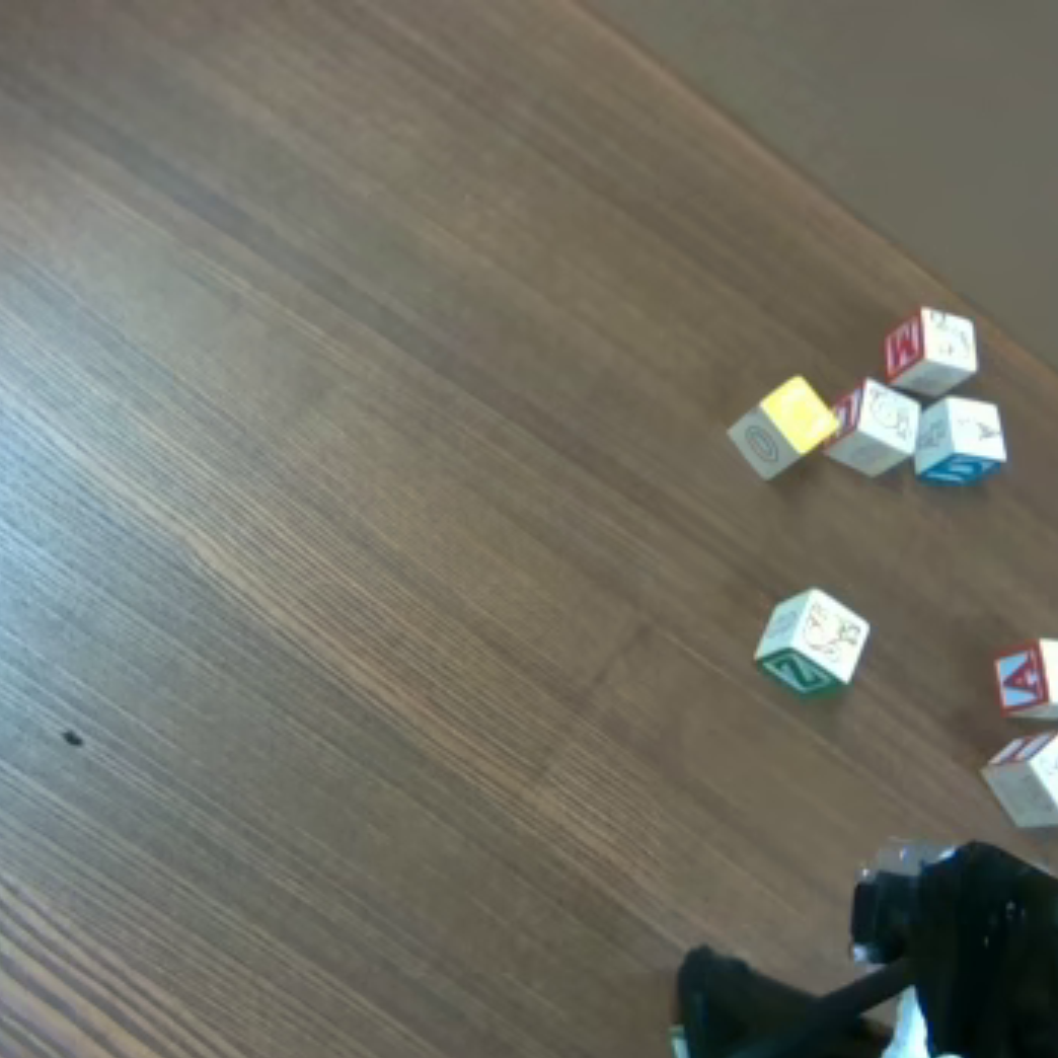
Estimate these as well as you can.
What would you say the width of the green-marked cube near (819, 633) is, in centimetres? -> 3.9 centimetres.
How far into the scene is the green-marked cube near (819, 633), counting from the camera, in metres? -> 0.404 metres.
